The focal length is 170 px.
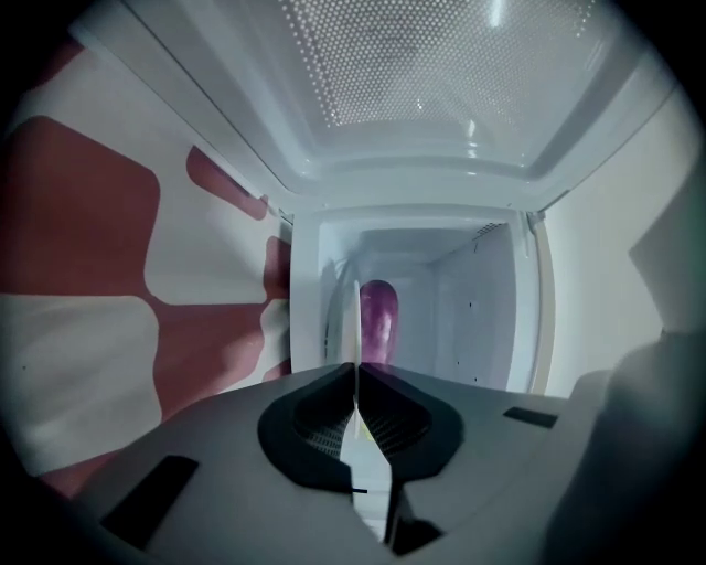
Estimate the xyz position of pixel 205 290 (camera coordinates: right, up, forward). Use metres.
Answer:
(-0.088, -0.006, 0.080)

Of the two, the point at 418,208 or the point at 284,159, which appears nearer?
the point at 284,159

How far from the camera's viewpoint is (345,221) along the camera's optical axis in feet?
0.478

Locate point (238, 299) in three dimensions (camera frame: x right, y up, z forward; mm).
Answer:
(-83, -13, 107)

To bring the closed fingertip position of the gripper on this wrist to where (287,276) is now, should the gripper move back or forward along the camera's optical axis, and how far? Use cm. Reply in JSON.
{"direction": "forward", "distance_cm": 5.8}

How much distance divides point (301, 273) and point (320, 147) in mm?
98

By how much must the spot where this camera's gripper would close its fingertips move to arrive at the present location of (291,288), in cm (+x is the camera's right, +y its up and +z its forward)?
(-6.3, 4.7, 3.4)

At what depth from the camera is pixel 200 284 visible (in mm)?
77

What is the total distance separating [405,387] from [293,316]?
4.30 inches

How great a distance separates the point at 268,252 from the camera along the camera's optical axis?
0.142 meters

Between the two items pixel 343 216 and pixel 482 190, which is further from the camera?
pixel 343 216

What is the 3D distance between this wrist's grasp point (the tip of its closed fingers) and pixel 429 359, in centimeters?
31.2

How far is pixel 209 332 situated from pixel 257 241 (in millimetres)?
81

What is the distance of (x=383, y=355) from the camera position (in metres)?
0.141

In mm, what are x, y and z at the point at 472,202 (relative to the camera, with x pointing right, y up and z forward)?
(95, 63, 109)

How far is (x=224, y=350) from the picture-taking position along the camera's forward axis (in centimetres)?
9.0

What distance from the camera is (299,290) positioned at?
143 millimetres

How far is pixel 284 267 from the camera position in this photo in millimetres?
163

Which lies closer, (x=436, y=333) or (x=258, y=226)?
(x=258, y=226)

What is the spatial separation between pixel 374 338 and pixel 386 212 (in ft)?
0.356

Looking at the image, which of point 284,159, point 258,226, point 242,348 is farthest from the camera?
point 258,226

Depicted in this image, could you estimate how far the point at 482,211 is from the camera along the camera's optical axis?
115mm

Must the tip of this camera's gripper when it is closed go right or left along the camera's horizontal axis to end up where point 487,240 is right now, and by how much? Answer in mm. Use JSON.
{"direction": "right", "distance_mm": 140}

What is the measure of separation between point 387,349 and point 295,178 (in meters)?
0.156

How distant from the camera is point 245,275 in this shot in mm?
114

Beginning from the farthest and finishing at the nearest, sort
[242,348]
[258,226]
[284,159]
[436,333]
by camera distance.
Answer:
[436,333], [258,226], [242,348], [284,159]

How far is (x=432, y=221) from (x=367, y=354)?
13.3 cm
